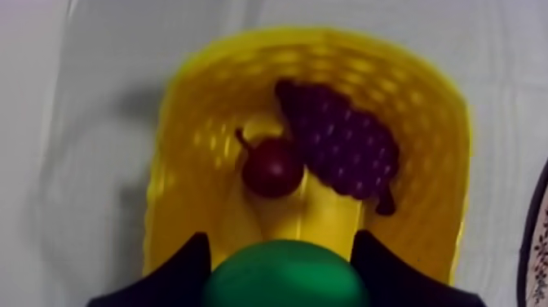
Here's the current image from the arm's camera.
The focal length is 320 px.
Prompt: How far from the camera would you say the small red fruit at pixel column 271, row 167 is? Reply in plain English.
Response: Looking through the camera, the small red fruit at pixel column 271, row 167 is about 9.7 inches away.

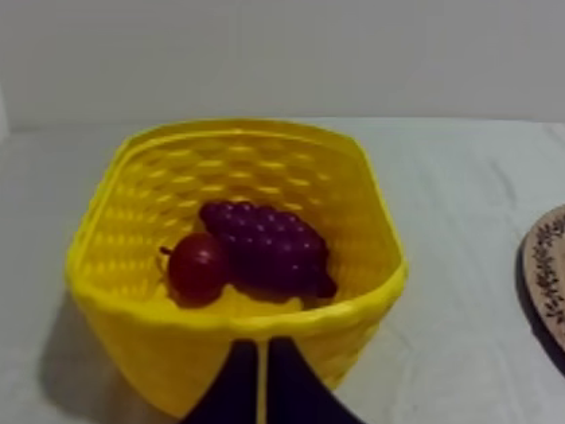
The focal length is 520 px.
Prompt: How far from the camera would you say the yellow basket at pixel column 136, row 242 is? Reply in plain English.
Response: Looking through the camera, the yellow basket at pixel column 136, row 242 is about 15.2 inches away.

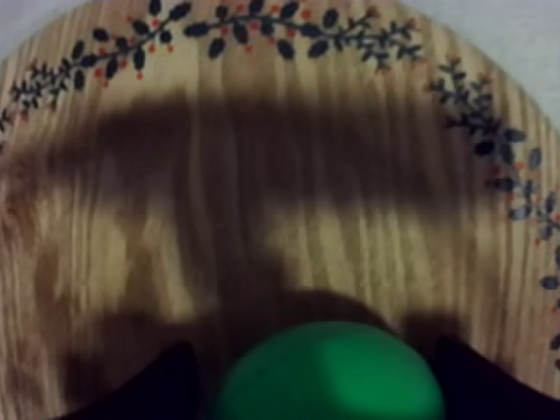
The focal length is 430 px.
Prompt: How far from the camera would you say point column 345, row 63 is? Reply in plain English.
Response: Looking through the camera, point column 345, row 63 is about 5.5 inches away.

